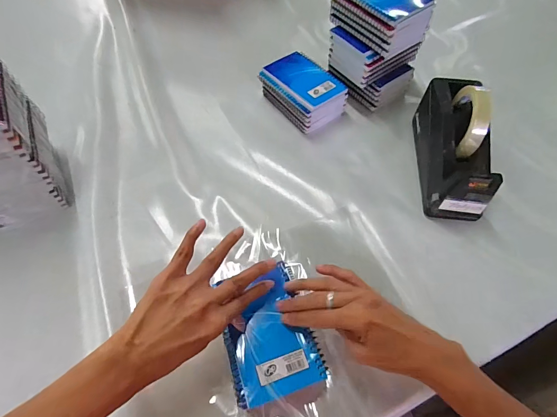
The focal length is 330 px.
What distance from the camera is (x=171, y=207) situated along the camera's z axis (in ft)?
1.617

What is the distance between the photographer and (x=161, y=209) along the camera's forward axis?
488mm

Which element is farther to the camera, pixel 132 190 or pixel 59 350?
pixel 132 190

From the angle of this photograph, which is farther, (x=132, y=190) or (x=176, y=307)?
(x=132, y=190)

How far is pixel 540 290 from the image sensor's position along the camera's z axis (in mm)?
437

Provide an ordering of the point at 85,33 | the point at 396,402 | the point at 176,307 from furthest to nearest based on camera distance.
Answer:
the point at 85,33 > the point at 396,402 > the point at 176,307

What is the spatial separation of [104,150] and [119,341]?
0.372 metres

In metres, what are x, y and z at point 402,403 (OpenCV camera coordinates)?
(0.140, 0.221, 0.377)

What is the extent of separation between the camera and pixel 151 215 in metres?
0.480

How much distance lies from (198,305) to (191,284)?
0.79 inches

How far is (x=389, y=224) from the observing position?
1.577ft

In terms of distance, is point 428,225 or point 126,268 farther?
point 428,225

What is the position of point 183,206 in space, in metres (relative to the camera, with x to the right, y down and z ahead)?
(-0.142, -0.004, 0.495)

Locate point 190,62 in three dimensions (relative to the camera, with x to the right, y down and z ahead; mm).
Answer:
(-189, -315, 714)

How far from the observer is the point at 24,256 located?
463 mm

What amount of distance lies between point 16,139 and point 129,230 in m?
0.165

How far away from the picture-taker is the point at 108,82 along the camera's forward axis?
604 mm

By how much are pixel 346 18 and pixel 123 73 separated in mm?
419

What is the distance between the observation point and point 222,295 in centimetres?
31.0

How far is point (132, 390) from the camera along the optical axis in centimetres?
27.3

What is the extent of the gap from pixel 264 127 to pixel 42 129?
13.06 inches

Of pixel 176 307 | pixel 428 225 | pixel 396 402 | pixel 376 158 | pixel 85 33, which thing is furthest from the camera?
pixel 85 33
